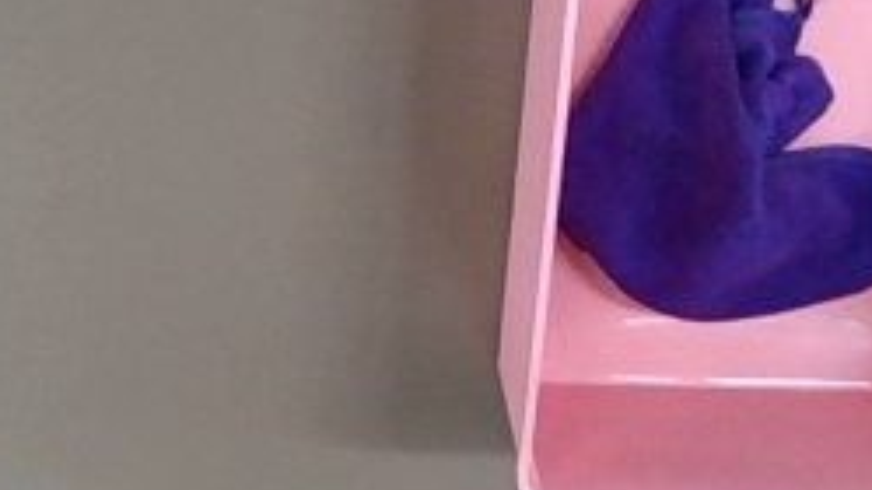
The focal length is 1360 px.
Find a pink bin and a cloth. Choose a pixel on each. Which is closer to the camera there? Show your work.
Pink bin: pixel (555, 120), depth ≈ 50.0 cm
Cloth: pixel (719, 173), depth ≈ 56.5 cm
Depths: 50.0 < 56.5
Answer: pink bin
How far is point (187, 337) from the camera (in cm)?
61.7
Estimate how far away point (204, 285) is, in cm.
61.1
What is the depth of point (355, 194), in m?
0.603
